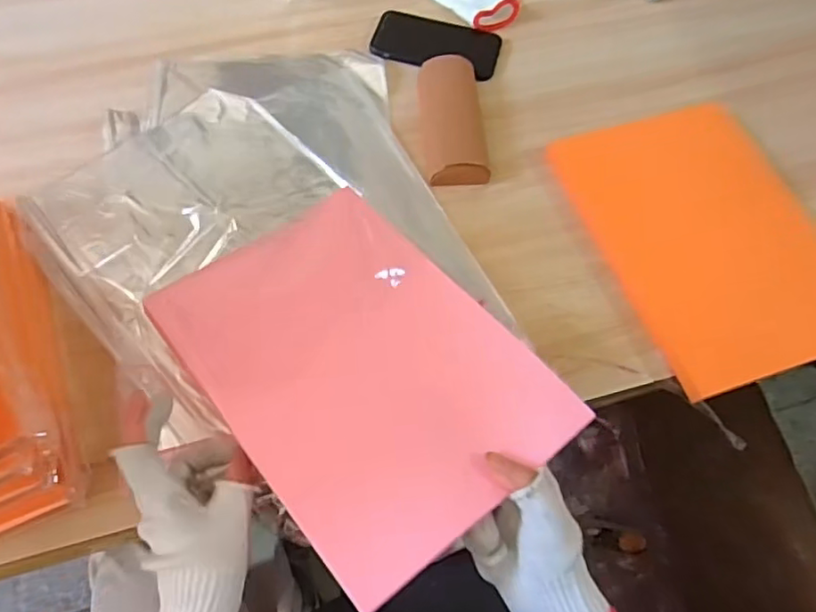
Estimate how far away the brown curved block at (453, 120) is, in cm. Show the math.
Edges: (440, 56), (458, 186)
True span: about 14.3 cm
Span in pixels = sqrt((458 - 440)^2 + (186 - 56)^2) = 131 px
Focal length: about 590 px
Distance = focal length * true span / span in pixels = 590 * 14.3 / 131 = 64.4 cm
